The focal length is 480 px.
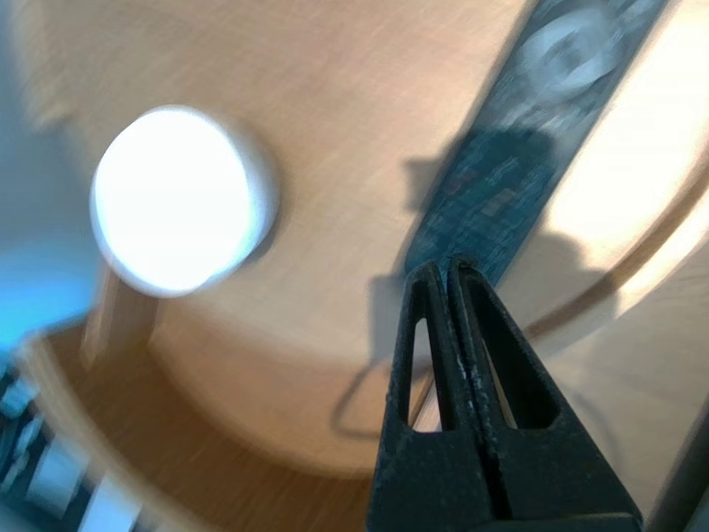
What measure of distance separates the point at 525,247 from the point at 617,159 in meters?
0.055

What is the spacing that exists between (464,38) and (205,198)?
0.144m

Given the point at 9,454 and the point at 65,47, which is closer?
the point at 65,47

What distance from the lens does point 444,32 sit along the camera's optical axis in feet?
0.717

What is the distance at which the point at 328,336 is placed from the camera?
27.8cm

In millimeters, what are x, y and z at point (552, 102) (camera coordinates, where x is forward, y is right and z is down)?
(194, 83, -68)

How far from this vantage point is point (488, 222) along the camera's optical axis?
0.726ft

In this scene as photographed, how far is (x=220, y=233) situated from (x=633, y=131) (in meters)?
0.197

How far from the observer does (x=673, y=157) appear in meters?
0.199

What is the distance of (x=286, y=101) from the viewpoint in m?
0.251

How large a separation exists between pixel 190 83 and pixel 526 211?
0.194m

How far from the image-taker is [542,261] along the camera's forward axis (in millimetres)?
224

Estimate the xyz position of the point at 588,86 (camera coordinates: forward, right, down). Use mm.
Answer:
(191, 96, -74)

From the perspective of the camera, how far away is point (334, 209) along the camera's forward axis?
25.7cm

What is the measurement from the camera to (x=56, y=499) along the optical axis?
489mm

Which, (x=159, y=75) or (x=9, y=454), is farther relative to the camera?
(x=9, y=454)

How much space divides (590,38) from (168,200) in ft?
0.667

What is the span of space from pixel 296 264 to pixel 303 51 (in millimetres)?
112

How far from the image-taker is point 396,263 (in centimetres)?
25.1

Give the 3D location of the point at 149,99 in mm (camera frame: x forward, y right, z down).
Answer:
(279, -118, -96)
